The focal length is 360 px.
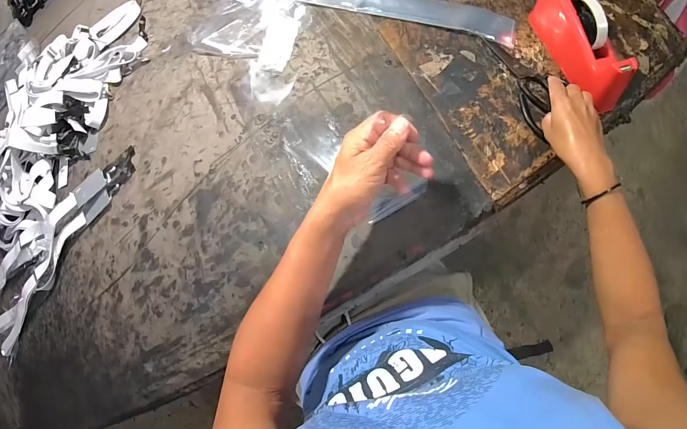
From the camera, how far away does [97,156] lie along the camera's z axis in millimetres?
551

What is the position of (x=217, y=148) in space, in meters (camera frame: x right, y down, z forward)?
(-0.194, -0.098, 0.514)

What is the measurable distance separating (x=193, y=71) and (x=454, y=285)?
56.4cm

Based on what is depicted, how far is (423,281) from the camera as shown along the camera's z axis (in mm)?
537

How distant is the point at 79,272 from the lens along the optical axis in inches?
20.30

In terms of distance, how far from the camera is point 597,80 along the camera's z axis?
1.230 ft

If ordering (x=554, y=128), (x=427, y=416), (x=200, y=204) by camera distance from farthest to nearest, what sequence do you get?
(x=200, y=204)
(x=554, y=128)
(x=427, y=416)

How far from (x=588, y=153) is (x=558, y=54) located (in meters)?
0.199

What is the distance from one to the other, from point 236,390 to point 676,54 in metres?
0.902

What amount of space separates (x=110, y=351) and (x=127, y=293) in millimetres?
120

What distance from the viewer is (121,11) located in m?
0.572

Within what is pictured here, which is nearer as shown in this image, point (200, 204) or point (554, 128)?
point (554, 128)

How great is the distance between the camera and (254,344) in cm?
33.7

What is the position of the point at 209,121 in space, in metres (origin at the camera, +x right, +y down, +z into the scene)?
(-0.216, -0.143, 0.524)

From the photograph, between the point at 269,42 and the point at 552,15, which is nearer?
the point at 552,15

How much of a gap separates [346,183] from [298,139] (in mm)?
189

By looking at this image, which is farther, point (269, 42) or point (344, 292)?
point (269, 42)

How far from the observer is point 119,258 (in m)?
0.508

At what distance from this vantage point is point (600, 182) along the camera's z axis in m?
0.334

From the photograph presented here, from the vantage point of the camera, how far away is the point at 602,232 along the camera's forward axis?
33.1 cm

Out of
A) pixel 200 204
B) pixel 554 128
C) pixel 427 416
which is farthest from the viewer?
pixel 200 204

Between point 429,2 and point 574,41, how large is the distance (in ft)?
0.809

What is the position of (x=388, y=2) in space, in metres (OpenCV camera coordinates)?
(0.069, -0.350, 0.511)
